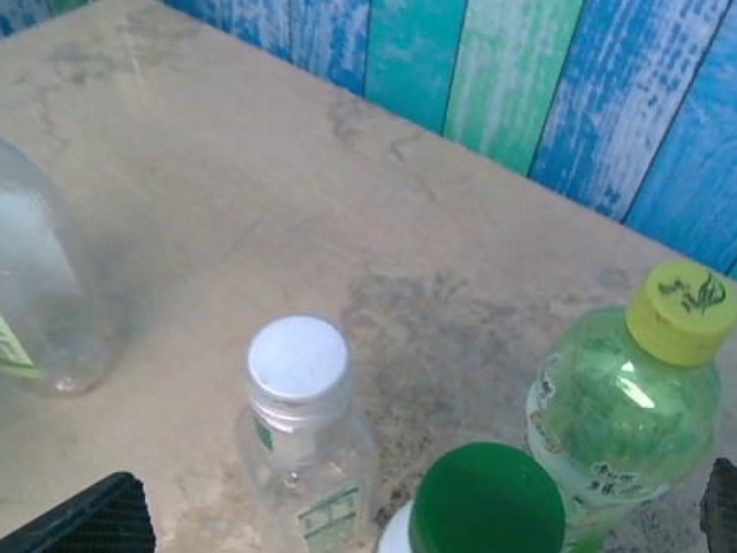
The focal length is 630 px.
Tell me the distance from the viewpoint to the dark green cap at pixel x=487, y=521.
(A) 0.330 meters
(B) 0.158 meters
B
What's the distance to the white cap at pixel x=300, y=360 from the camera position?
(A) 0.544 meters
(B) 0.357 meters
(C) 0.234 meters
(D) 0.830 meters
C
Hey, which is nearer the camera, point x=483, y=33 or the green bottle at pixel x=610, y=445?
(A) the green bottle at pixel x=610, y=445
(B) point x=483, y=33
A
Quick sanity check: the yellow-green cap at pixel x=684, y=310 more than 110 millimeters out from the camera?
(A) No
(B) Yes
B
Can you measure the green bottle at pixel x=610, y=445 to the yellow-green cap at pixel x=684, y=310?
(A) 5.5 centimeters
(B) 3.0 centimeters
A
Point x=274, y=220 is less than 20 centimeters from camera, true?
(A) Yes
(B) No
B
